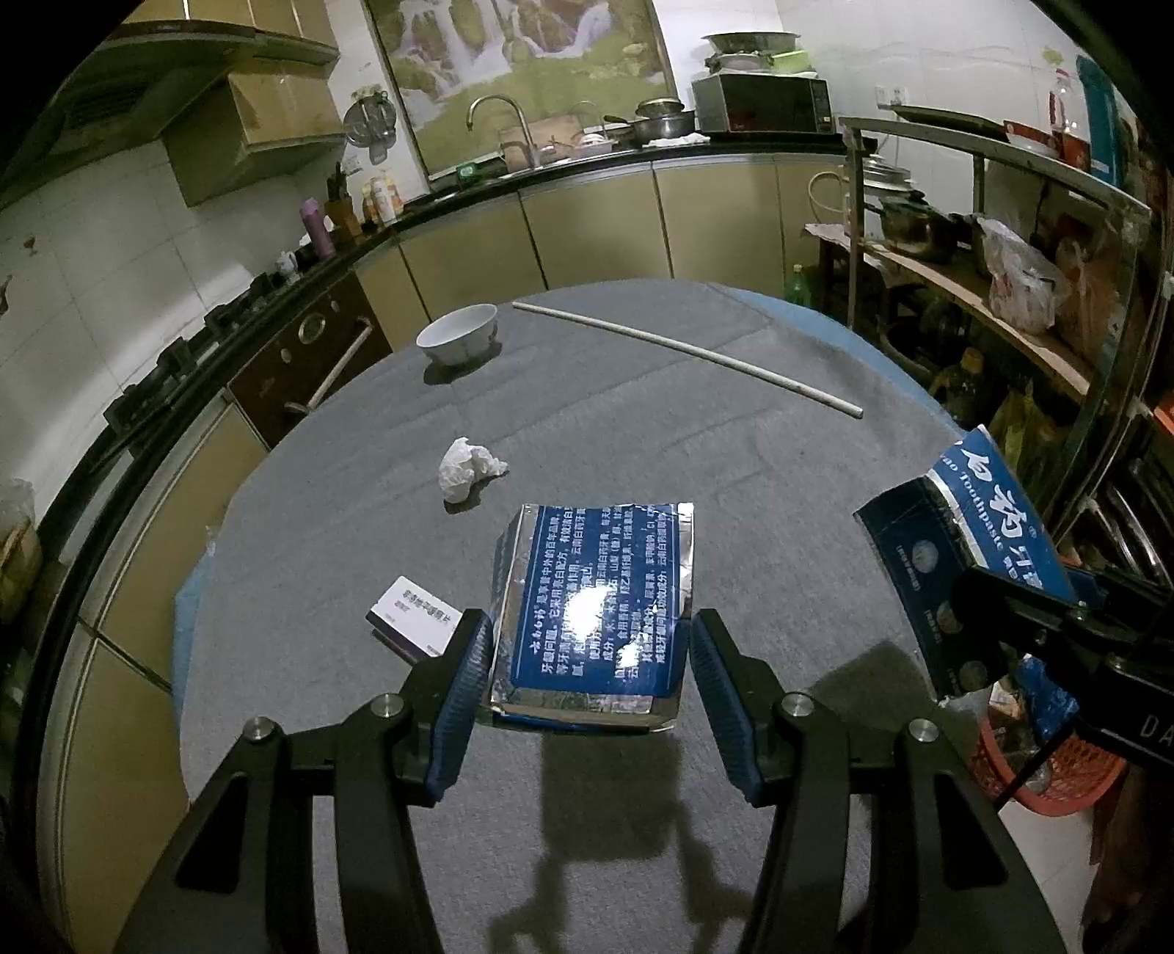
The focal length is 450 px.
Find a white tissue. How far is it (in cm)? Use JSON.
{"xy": [467, 461], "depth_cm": 36.9}
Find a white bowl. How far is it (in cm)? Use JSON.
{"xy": [470, 339], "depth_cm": 53.6}
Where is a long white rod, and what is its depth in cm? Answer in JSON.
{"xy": [850, 409], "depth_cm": 35.6}
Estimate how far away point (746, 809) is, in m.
0.184
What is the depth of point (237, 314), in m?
0.716
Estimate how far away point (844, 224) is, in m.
1.064
